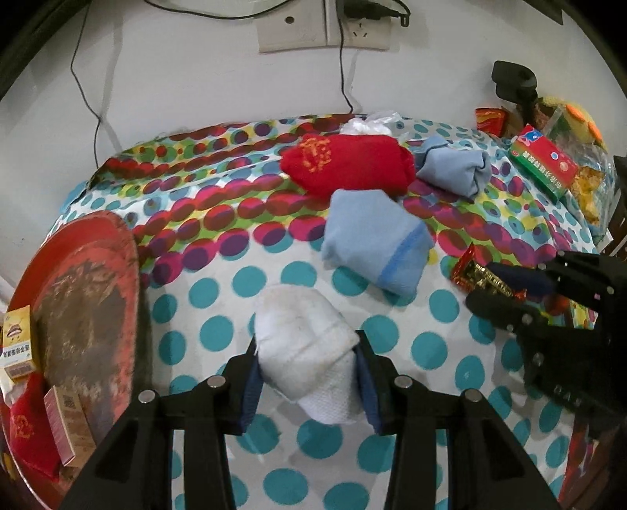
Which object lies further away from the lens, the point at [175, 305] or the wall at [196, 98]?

The wall at [196, 98].

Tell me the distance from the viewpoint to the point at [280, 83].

About 243 millimeters.

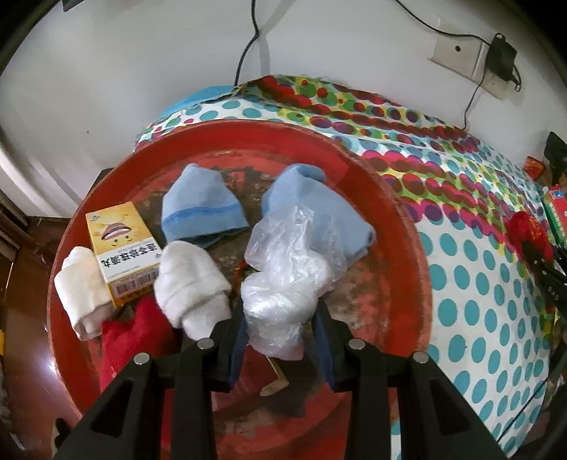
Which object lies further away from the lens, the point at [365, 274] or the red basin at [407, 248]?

The point at [365, 274].

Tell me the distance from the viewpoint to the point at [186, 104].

About 246 millimeters.

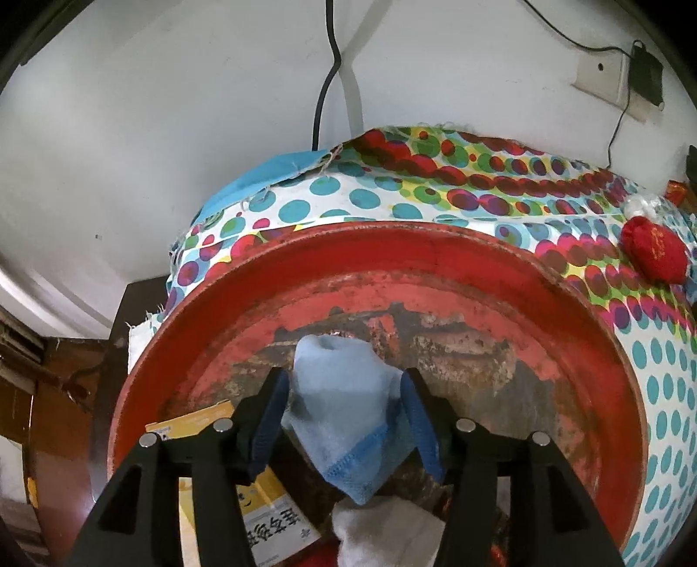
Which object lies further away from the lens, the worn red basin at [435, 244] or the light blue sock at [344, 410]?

The worn red basin.

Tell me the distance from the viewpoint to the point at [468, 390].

About 133 millimeters.

